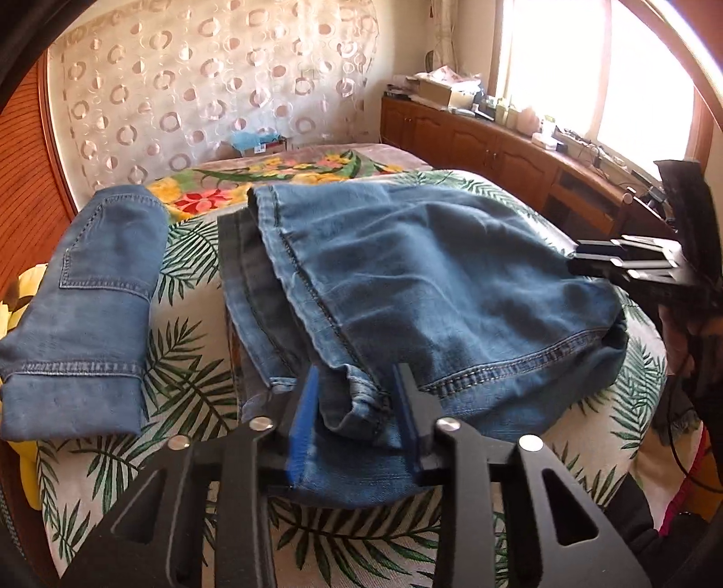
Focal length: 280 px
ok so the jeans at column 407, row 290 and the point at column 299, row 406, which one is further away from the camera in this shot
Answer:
jeans at column 407, row 290
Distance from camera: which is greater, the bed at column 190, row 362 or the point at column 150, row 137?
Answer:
point at column 150, row 137
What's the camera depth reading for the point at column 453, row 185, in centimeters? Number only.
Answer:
38.1
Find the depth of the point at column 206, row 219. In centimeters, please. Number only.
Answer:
29.8
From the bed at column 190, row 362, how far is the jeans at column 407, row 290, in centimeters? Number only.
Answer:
15.3
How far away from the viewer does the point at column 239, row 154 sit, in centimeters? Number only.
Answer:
158.1
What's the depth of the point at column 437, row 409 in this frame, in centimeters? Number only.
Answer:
8.4
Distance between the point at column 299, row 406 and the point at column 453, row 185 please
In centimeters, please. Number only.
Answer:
40.3
